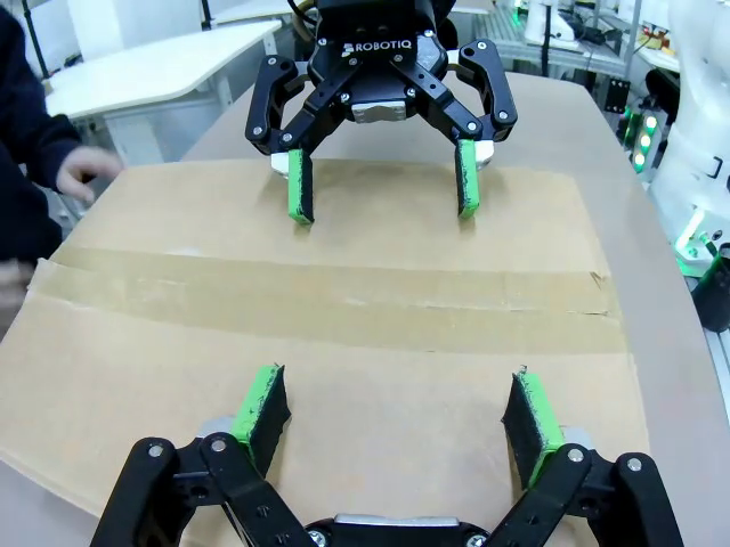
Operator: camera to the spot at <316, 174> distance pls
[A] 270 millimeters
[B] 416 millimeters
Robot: A
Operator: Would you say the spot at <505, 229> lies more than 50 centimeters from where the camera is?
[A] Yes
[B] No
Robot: B
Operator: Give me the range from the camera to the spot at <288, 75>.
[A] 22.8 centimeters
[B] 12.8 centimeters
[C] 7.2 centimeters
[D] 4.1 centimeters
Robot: A
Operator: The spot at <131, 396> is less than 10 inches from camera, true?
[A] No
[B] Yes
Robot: B
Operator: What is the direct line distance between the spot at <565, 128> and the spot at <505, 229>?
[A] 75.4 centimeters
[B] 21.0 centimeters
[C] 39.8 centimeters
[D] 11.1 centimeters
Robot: C
